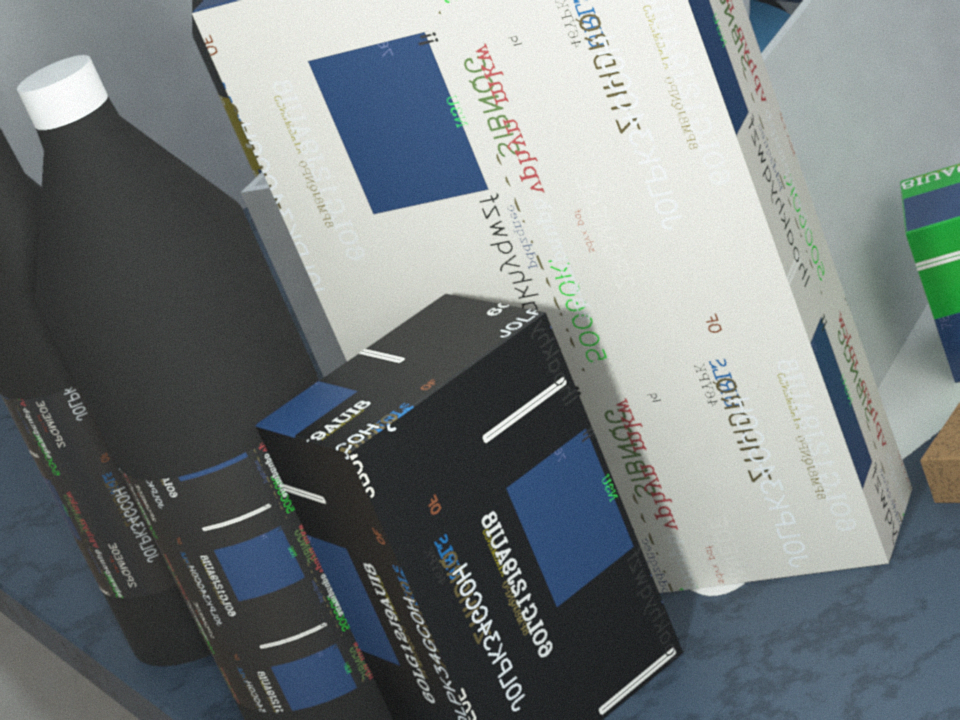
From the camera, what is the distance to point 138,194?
0.949m

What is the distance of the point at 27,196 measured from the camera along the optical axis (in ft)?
3.643

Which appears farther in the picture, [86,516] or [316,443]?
[86,516]

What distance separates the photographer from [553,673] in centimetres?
99.1

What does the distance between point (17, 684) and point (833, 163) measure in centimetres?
78.9

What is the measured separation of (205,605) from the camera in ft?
3.327

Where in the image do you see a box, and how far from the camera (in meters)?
(472, 522), 0.957 meters

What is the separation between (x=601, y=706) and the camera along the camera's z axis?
1008 mm

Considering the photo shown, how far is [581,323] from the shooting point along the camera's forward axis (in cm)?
101.9

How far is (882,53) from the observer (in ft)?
3.953

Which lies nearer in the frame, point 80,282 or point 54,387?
point 80,282

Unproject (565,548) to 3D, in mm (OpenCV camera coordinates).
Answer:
(33, 74, 986)

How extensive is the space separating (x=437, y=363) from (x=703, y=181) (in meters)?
0.124

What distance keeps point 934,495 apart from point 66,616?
458 mm

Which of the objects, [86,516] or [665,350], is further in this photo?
[86,516]

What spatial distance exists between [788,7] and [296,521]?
590mm

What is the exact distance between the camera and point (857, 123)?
1.174 meters

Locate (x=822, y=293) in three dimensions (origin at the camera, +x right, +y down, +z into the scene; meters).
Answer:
(0.138, -0.027, 1.013)
